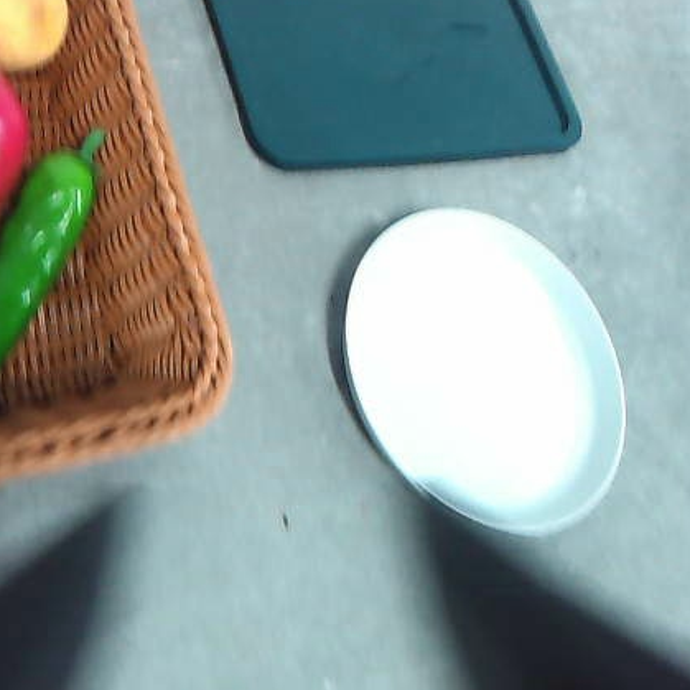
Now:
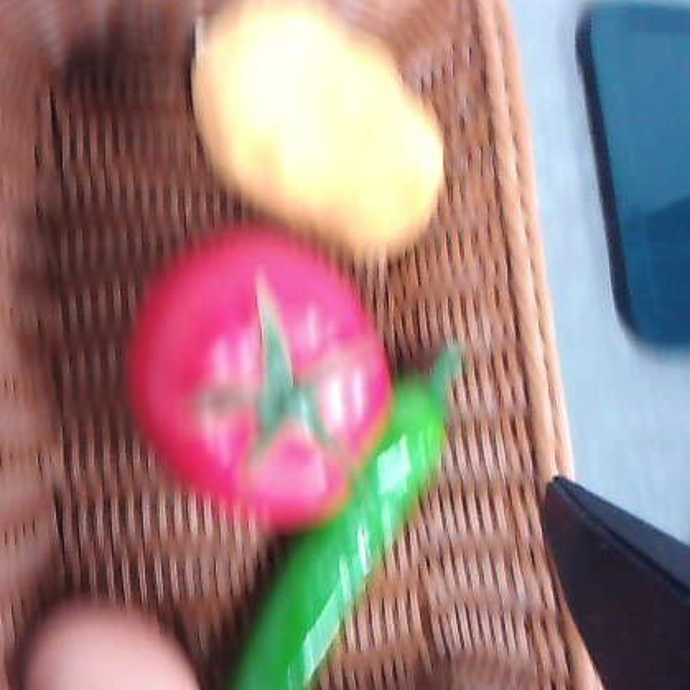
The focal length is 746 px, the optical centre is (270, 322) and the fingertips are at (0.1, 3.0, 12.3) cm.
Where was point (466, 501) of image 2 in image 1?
[119, 232]
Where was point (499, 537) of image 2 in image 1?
[142, 244]
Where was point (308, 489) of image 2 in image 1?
out of view
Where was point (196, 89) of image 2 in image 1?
out of view
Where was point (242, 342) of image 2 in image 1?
out of view
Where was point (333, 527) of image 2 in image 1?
[7, 246]
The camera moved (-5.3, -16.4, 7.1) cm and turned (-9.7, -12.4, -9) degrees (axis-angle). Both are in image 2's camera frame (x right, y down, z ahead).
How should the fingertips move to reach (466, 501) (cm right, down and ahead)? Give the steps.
In image 1: (119, 232)
Lens distortion: small
With the camera's turn undone = (119, 232) rotated by (9.7, 12.4, 9) degrees = (306, 92)
Shift in y = 92 − 501 = -409 px
Pixels from centre = 92 − 322 = -230 px
Depth = (focal length × move down − pixels from centre × move ahead) / shift = (746 × (-16.4) − (-230) × 7.1) / (-409) = (-12234.4 − (-1633)) / (-409) = -10601.4 / (-409) = 25.9 cm
Right of the camera = (x − centre x) × depth / focal length = (466 − 270) × 25.9 / 746 = 6.8 cm
Down from the camera = (y − centre y) × depth / focal length = (501 − 322) × 25.9 / 746 = 6.2 cm
Offset = (right, down, depth) − fingertips = (6.8, 6.2, 25.9) − (0.1, 3.0, 12.3) = (6.7, 3.2, 13.6) cm
Between the fingers? no
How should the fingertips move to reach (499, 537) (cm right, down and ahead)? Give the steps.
In image 1: (142, 244)
Lens distortion: small
With the camera's turn undone = (142, 244) rotated by (9.7, 12.4, 9) degrees = (327, 108)
Shift in y = 108 − 537 = -429 px
Pixels from centre = 108 − 322 = -214 px
Depth = (focal length × move down − pixels from centre × move ahead) / shift = (746 × (-16.4) − (-214) × 7.1) / (-429) = (-12234.4 − (-1519.4)) / (-429) = -10715 / (-429) = 25.0 cm
Right of the camera = (x − centre x) × depth / focal length = (499 − 270) × 25.0 / 746 = 7.7 cm
Down from the camera = (y − centre y) × depth / focal length = (537 − 322) × 25.0 / 746 = 7.2 cm
Offset = (right, down, depth) − fingertips = (7.7, 7.2, 25.0) − (0.1, 3.0, 12.3) = (7.6, 4.2, 12.7) cm
Between the fingers? no
